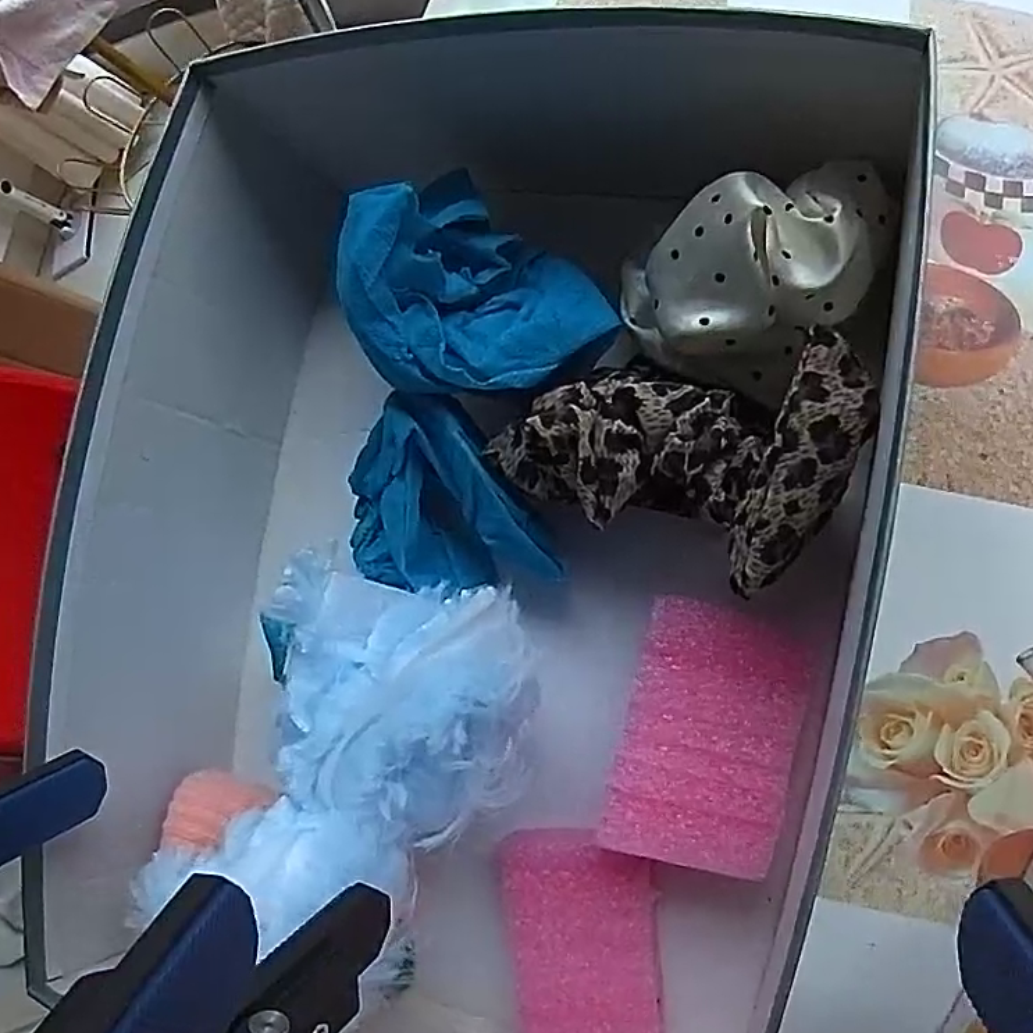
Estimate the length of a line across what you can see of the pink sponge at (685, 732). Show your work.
Actual size ≈ 4.5 cm
Edge pixels: (627, 718), (792, 758)
Size in the image = √((792 - 627)² + (758 - 718)²) = 170 px
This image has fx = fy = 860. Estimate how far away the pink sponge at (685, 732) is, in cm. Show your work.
Depth = focal length × actual size / size in the image = 860 × 4.5 / 170 = 22.8 cm
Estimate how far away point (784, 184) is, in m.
0.23
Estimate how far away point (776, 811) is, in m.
0.22
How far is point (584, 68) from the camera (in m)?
0.18
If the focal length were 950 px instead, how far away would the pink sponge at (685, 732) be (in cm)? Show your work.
Depth = focal length × actual size / size in the image = 950 × 4.5 / 170 = 25.1 cm
